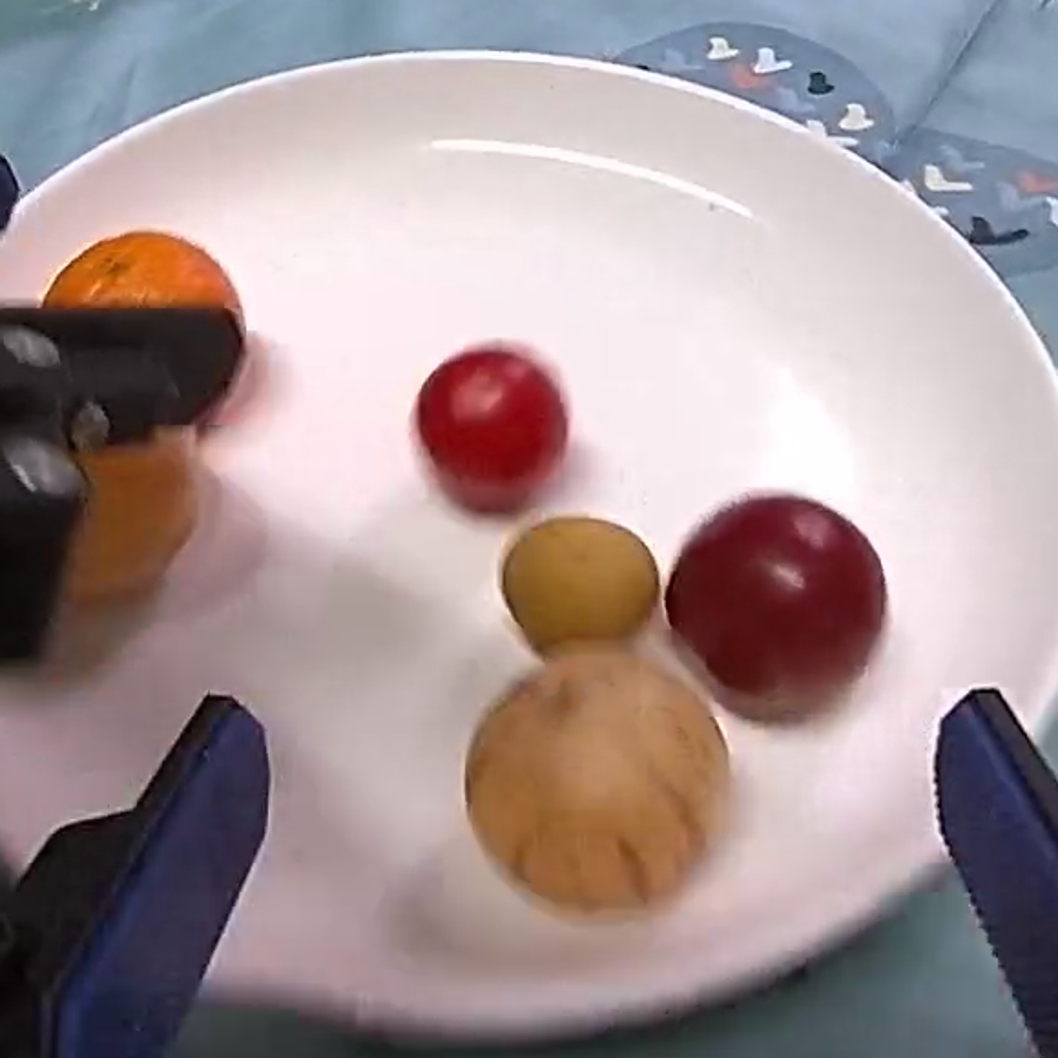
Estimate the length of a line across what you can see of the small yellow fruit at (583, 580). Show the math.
Actual span ≈ 2.7 cm
Edge pixels: (504, 596), (654, 566)
Span in the image = √((654 − 504)² + (596 − 566)²) = 153 px
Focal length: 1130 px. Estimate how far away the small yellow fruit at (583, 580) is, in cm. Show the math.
Depth = focal length × actual span ÷ span in the image = 1130 × 2.7 ÷ 153 = 19.9 cm
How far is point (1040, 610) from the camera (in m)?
0.192
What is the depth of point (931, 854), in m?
0.155
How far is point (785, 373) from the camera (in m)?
0.262
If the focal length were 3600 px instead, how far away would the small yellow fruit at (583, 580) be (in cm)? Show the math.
Depth = focal length × actual span ÷ span in the image = 3600 × 2.7 ÷ 153 = 63.5 cm
